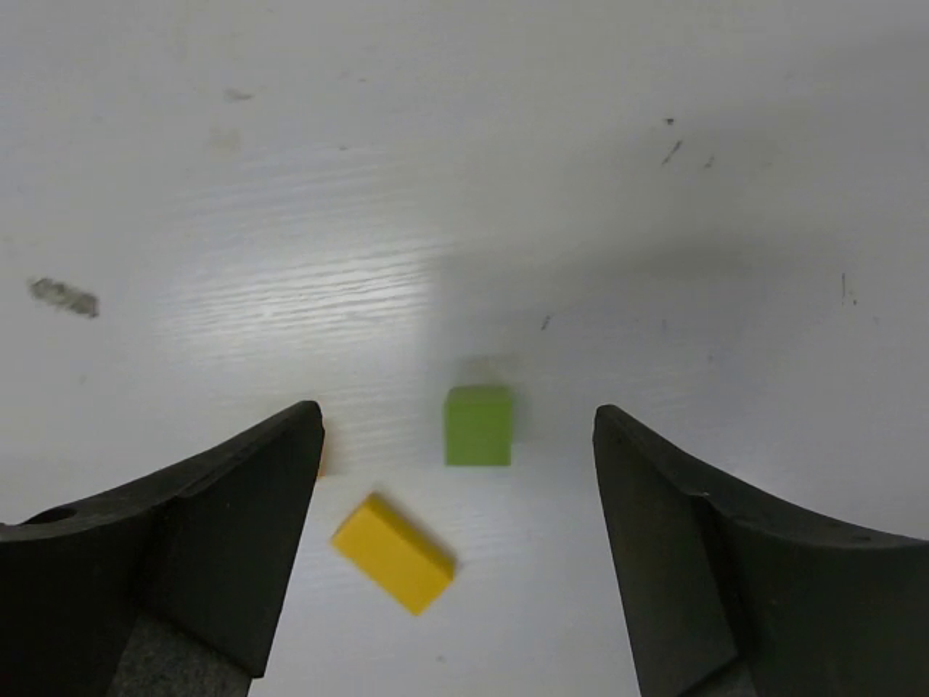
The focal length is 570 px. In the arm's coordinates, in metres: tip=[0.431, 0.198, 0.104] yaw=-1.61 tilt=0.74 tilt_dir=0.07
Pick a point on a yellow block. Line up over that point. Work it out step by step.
Yellow block: at (394, 552)
Where the gripper would land: (485, 363)
Offset right in the image ~ -0.037 m
Offset up in the image ~ -0.081 m
Image right, in the arm's axes = (cos(yaw), sin(yaw)) = (cos(-1.61), sin(-1.61)) = (-0.039, -0.999)
Image up, in the arm's axes = (-sin(yaw), cos(yaw)) = (0.999, -0.039)
Move = offset right * image right + offset up * image up = -0.037 * (-0.039, -0.999) + (-0.081) * (0.999, -0.039) = (-0.079, 0.040) m
New position = tip + move = (0.431, 0.198) + (-0.079, 0.040) = (0.352, 0.238) m
Distance to move = sqrt((-0.079)**2 + 0.040**2) = 0.089 m
Lined up to begin with (within 0.02 m)? 0.089 >= 0.02, so no
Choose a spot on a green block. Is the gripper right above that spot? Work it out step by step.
Green block: at (479, 424)
Where the gripper would land: (485, 363)
Offset right in the image ~ 0.000 m
Offset up in the image ~ -0.020 m
Image right, in the arm's axes = (cos(yaw), sin(yaw)) = (cos(-1.61), sin(-1.61)) = (-0.039, -0.999)
Image up, in the arm's axes = (-sin(yaw), cos(yaw)) = (0.999, -0.039)
Move = offset right * image right + offset up * image up = 0.000 * (-0.039, -0.999) + (-0.020) * (0.999, -0.039) = (-0.020, 0.001) m
New position = tip + move = (0.431, 0.198) + (-0.020, 0.001) = (0.411, 0.199) m
Distance to move = sqrt((-0.020)**2 + 0.001**2) = 0.02002 m
Lined up (within 0.02 m)? 0.02002 >= 0.02, so no
